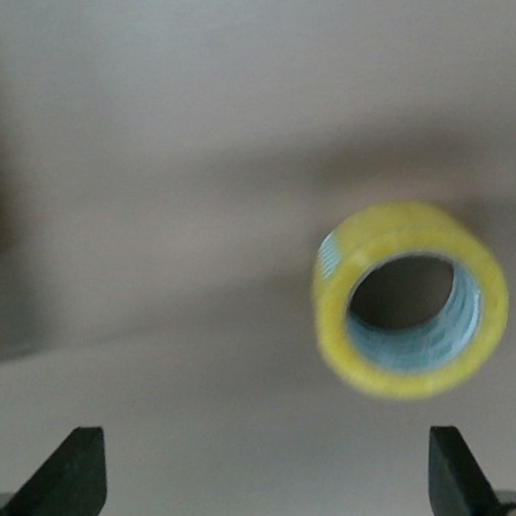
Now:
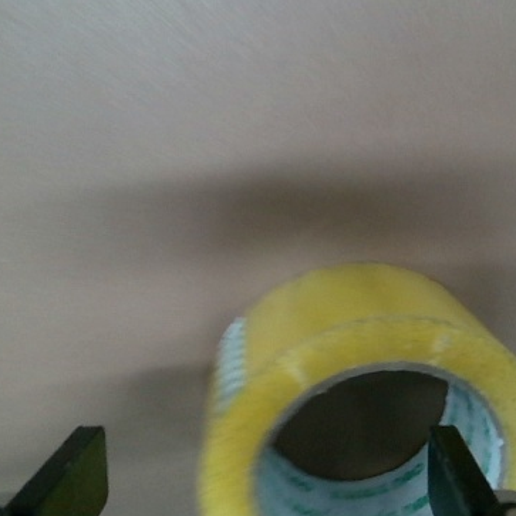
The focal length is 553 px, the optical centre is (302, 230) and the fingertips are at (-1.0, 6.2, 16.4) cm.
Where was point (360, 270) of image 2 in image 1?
[400, 204]
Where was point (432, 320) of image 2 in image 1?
[440, 228]
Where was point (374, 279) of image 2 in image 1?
[408, 207]
